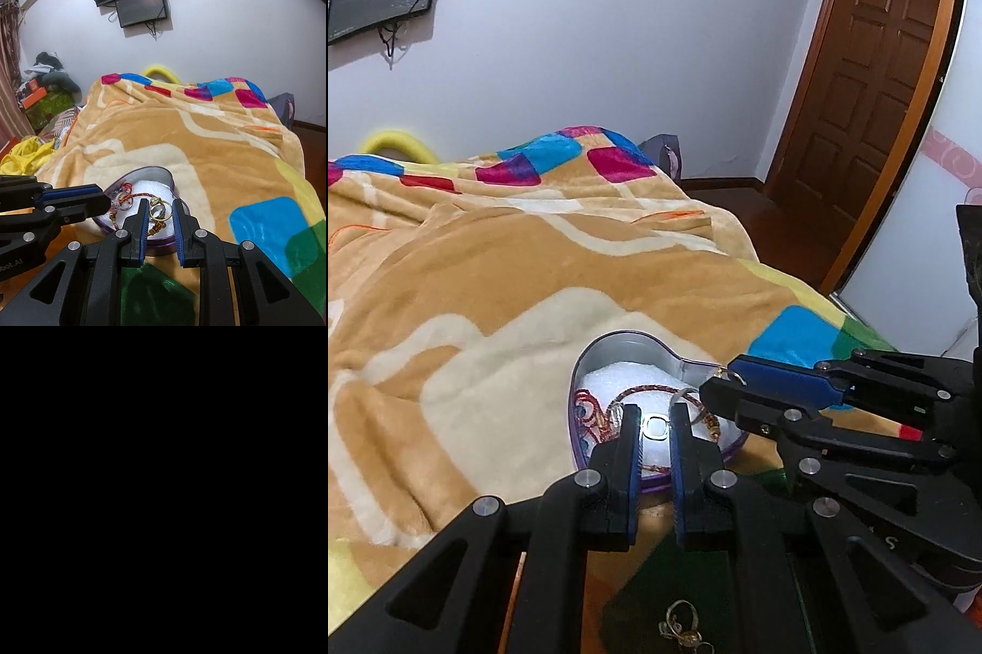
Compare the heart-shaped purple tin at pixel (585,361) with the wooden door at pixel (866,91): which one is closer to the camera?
the heart-shaped purple tin
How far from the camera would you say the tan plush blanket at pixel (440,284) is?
~20.5 centimeters
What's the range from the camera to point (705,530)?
~6.4 centimeters
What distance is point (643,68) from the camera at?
~110.4 centimeters
